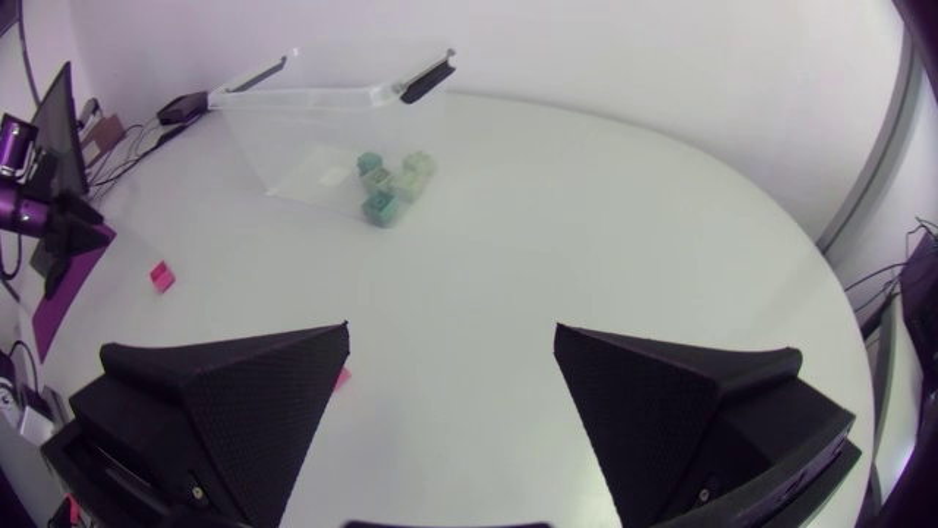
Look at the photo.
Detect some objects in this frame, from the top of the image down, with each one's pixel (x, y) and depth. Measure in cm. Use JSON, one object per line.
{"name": "clear plastic storage box", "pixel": [356, 131], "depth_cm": 27.6}
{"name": "green cube", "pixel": [370, 162], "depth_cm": 31.0}
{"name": "green cube", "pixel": [421, 163], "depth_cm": 39.8}
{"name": "green cube", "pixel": [378, 179], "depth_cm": 33.5}
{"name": "green cube", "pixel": [409, 187], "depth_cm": 38.5}
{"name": "green cube", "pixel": [381, 208], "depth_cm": 37.0}

